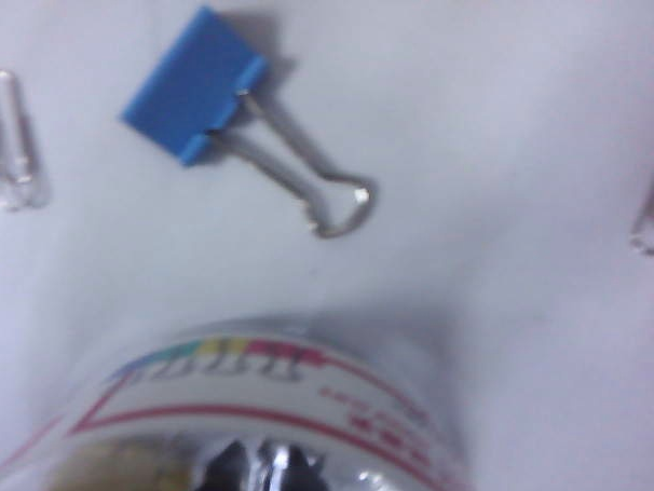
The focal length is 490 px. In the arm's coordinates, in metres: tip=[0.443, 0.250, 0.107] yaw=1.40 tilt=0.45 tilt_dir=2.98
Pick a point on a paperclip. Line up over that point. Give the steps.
Paperclip: pixel (14, 167)
Where the gripper would land: (276, 417)
Gap right in the picture ≈ -0.054 m
Gap up in the picture ≈ 0.055 m
Picture right, in the arm's axes = (cos(yaw), sin(yaw)) = (cos(1.40), sin(1.40)) = (0.170, 0.985)
Picture up, in the arm's axes = (-sin(yaw), cos(yaw)) = (-0.985, 0.170)
Move = gap right * picture right + gap up * picture up = -0.054 * (0.170, 0.985) + 0.055 * (-0.985, 0.170) = (-0.063, -0.044) m
New position = tip + move = (0.443, 0.250) + (-0.063, -0.044) = (0.380, 0.206) m
Distance to move = sqrt((-0.063)^2 + (-0.044)^2) = 0.077 m
Lined up before moving (within 0.02 m)? 0.077 >= 0.02, so no
